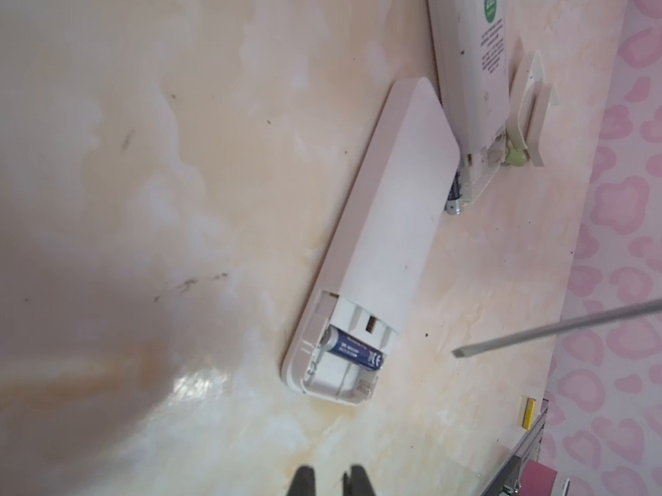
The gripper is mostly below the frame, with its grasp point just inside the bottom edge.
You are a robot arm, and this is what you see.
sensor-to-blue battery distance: 13.8 cm
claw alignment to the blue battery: Right 0.6 cm, then up 0.5 cm
